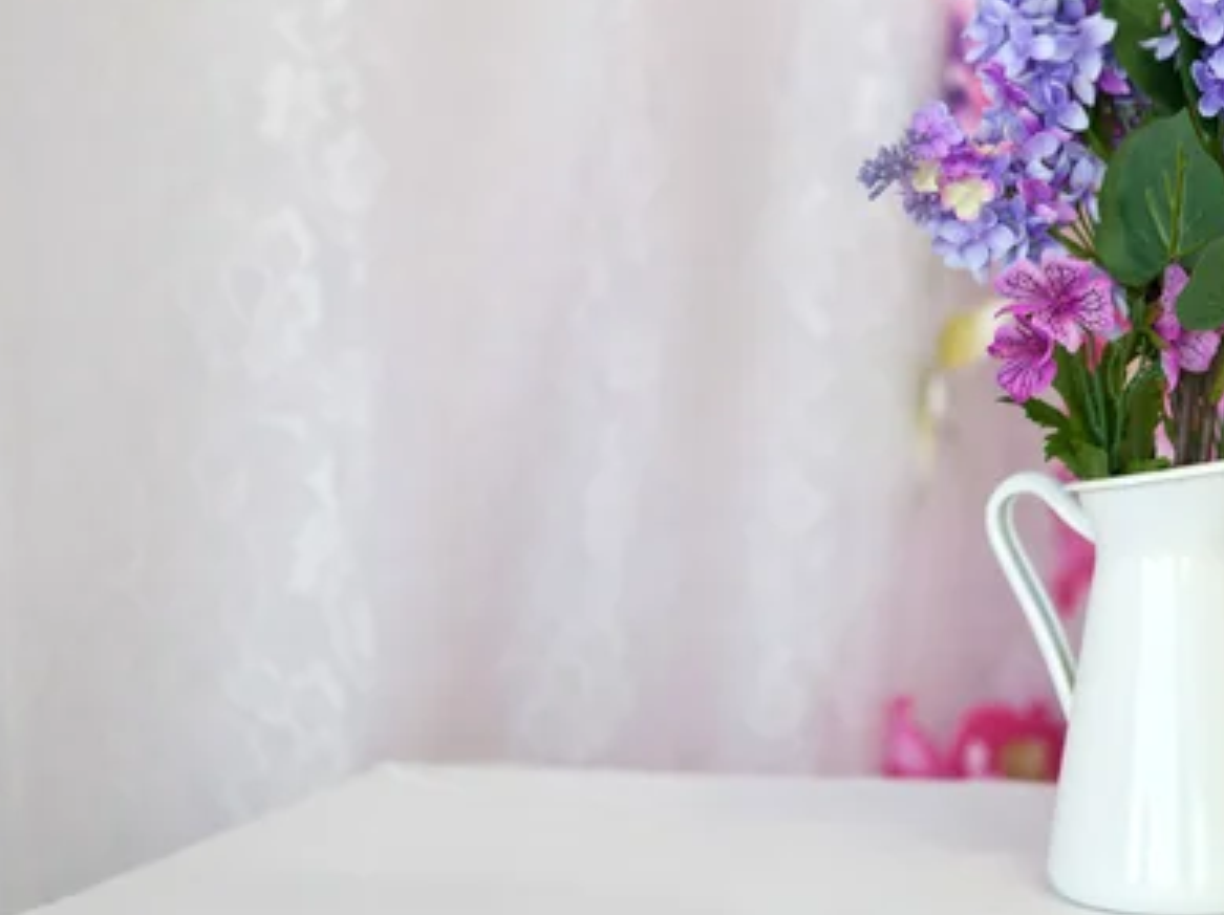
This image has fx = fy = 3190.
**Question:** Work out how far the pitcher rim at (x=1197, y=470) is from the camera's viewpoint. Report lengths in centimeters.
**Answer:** 150.3 cm

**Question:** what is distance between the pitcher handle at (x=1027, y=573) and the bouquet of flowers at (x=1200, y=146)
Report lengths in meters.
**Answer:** 0.255 m

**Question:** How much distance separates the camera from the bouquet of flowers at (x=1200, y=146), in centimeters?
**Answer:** 148.1 cm

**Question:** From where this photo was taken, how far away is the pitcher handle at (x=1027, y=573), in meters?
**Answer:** 1.612 m

